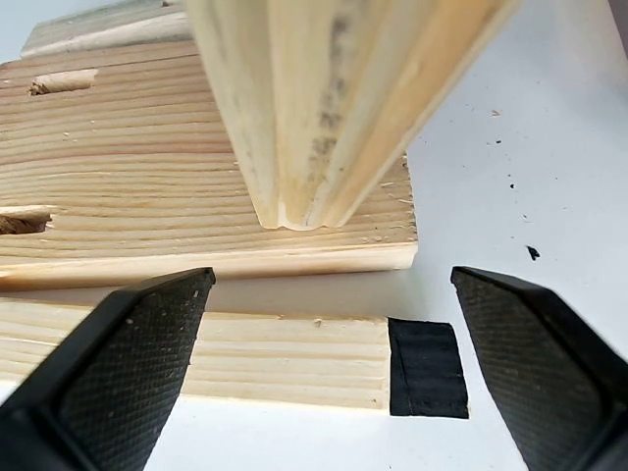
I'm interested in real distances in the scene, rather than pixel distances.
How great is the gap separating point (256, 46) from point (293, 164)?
1.20 inches

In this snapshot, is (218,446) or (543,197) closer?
(218,446)

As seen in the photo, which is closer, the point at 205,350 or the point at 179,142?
the point at 205,350

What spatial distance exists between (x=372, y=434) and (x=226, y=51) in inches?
5.23

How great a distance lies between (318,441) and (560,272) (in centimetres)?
13.2

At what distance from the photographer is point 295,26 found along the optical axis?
0.05 meters

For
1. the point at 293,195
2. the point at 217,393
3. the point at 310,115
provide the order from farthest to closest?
1. the point at 217,393
2. the point at 293,195
3. the point at 310,115

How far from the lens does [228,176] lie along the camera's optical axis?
0.14 meters

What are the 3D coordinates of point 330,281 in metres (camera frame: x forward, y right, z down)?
(0.146, 0.003, 0.013)

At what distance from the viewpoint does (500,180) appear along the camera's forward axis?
0.16m

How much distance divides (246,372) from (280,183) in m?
0.08

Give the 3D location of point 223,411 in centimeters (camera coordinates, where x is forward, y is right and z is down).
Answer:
(12.8, -4.3, 6.7)

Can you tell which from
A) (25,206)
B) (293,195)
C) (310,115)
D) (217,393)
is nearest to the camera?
(310,115)

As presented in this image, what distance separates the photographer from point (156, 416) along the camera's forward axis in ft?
0.23

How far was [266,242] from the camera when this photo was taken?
12.9 cm

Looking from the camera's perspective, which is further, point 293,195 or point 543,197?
point 543,197

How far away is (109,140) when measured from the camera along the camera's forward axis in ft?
0.50

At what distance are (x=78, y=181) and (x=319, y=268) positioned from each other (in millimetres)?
126

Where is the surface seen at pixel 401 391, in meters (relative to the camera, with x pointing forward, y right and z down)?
(0.114, 0.029, 0.052)

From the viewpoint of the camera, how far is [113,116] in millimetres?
159

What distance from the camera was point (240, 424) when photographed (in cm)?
12.5

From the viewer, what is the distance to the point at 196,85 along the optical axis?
0.534 feet

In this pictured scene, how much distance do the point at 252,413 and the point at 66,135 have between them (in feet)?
0.56
